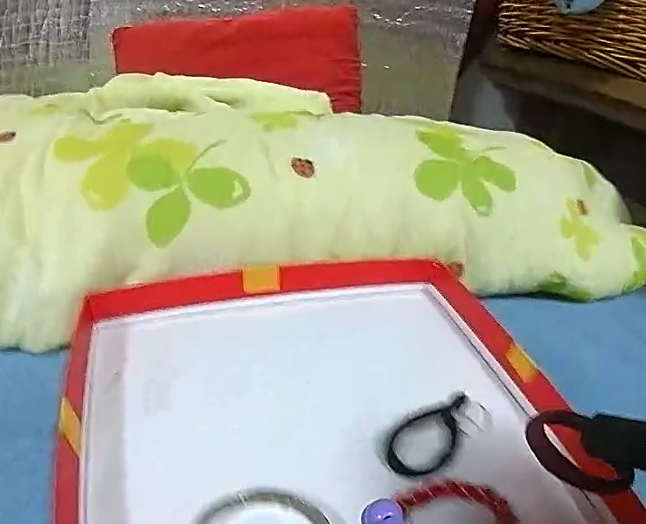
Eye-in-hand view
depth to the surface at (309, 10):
87.8 cm
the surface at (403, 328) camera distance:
37.3 cm
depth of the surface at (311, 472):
25.1 cm
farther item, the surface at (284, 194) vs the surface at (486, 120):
the surface at (486, 120)
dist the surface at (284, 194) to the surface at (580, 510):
28.3 cm
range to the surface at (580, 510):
23.5 cm
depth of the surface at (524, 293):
48.0 cm
